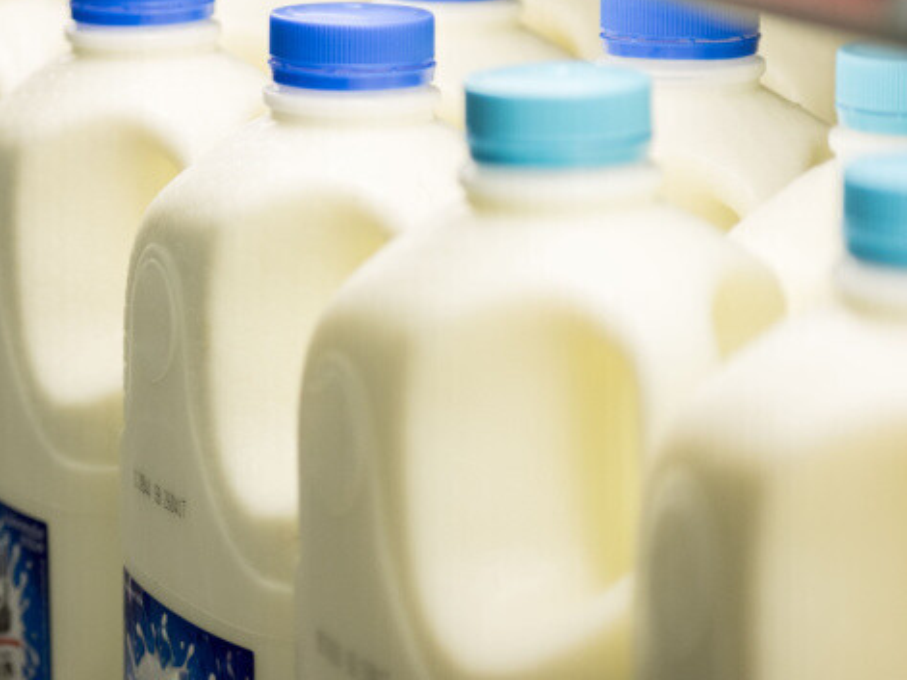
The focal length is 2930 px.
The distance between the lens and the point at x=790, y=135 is 759 millimeters.
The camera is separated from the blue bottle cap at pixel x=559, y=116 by 641 millimeters.
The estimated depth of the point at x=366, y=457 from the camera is 664 millimeters.
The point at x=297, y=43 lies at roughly 723 millimeters from the camera.
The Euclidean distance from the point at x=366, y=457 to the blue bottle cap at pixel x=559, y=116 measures 90 millimeters.
